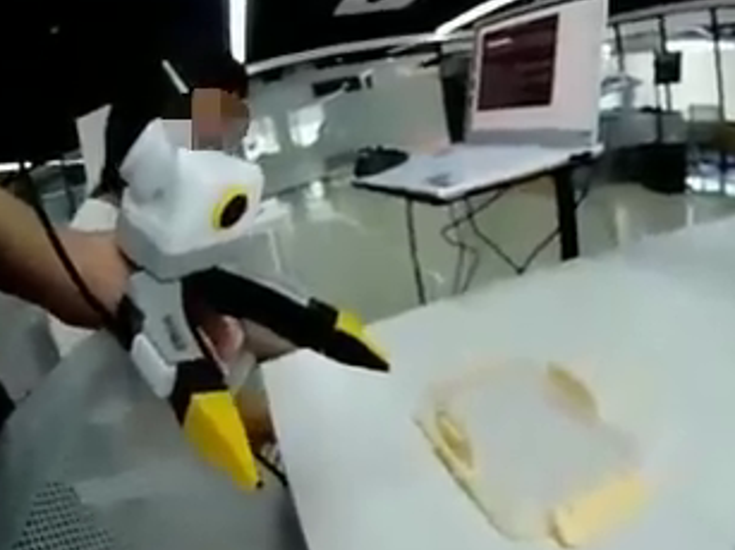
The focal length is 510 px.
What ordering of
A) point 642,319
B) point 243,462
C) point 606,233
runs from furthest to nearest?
point 606,233 > point 642,319 > point 243,462

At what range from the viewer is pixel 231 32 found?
15.925 ft

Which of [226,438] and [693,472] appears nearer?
[226,438]

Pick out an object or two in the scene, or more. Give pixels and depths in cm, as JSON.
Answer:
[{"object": "laptop", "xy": [523, 92], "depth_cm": 76.5}, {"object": "container", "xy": [523, 450], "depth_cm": 31.8}]

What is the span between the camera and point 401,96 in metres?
5.231

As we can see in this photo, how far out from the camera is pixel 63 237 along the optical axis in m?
0.276

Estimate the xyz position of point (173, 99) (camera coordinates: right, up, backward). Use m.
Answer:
(-0.285, 0.258, -0.665)

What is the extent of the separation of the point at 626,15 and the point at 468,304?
18.349 ft

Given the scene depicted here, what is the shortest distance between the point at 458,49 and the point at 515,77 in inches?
200.69

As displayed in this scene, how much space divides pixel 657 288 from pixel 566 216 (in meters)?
0.357

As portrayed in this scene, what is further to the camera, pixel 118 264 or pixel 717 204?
pixel 717 204

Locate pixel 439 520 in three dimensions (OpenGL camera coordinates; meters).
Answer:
(0.040, -0.147, -0.278)

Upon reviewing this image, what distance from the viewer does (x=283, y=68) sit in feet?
17.936

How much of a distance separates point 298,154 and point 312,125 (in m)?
0.342

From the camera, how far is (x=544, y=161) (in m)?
0.623

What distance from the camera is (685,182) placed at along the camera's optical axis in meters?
4.308

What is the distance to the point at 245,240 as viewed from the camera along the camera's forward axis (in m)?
0.310

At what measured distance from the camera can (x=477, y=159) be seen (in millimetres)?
733
